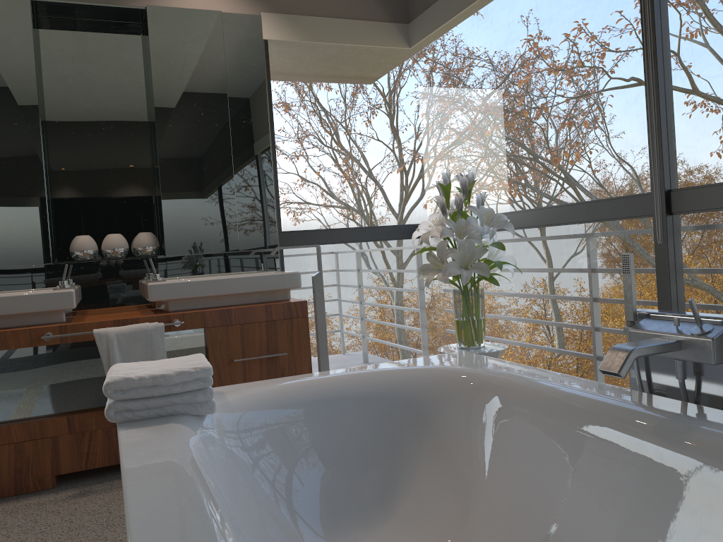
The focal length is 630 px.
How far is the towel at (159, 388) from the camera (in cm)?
192.6
